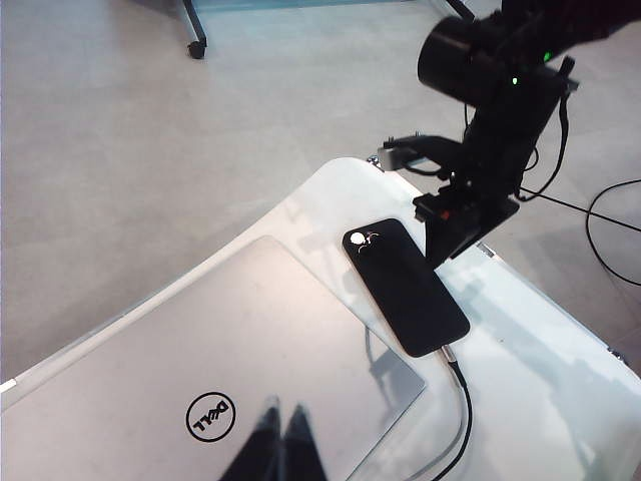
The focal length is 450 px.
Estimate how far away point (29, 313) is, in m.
1.11
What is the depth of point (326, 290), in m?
0.47
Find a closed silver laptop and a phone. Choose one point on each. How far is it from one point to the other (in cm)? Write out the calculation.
Closed silver laptop: pixel (211, 372), depth ≈ 40.2 cm
Phone: pixel (406, 286), depth ≈ 50.1 cm
Difference across the image ≈ 20.0 cm
Depth difference = 50.1 - 40.2 = 9.9 cm
Distance = sqrt(difference across the image^2 + depth difference^2) = sqrt(20.0^2 + 9.9^2) = 22.3 cm
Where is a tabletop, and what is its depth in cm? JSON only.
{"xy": [541, 351], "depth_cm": 48.8}
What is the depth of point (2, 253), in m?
1.19
